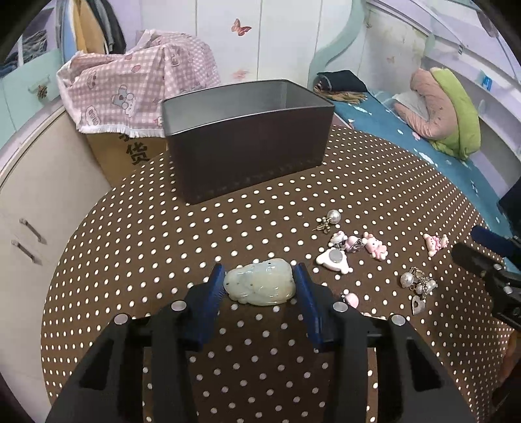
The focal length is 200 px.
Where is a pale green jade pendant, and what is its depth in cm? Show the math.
Pixel: (260, 286)
Edge pixels: (254, 262), (264, 306)
Span in the image = sqrt((264 - 254)^2 + (306 - 262)^2) = 45 px
Real span: about 2.8 cm
Depth = focal length * real span / span in the image = 200 * 2.8 / 45 = 12.4 cm
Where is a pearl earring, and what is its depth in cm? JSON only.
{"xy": [329, 220], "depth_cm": 15.1}
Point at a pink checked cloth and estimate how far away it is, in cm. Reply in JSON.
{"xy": [137, 81], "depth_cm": 43.0}
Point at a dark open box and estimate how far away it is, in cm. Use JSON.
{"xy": [247, 143], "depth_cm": 14.3}
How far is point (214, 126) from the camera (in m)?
0.12
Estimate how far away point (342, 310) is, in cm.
7.3
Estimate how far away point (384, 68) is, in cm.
108.5
